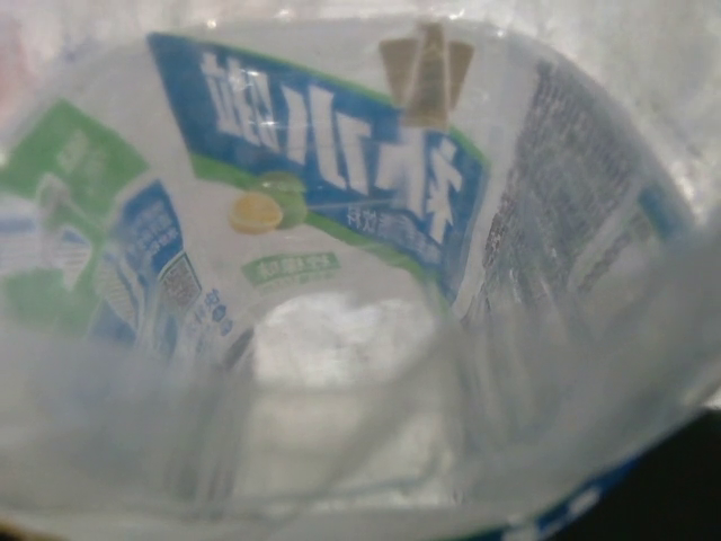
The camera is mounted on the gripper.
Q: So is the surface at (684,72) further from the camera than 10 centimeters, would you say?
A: Yes.
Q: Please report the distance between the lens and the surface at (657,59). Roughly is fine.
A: 21 centimeters.
